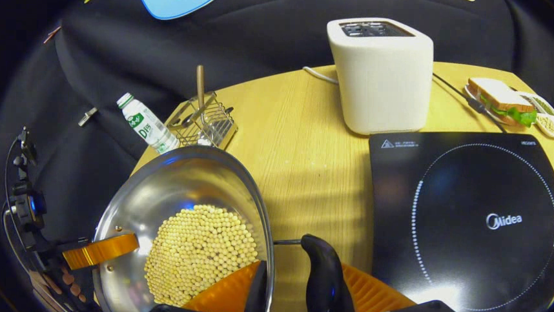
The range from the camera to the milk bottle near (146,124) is 0.39 m.
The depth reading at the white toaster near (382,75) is 0.21 m.
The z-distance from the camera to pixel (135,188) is 0.24 m.
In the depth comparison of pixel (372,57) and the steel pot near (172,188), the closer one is pixel (372,57).
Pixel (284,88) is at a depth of 0.50 m.
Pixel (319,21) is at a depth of 0.49 m.
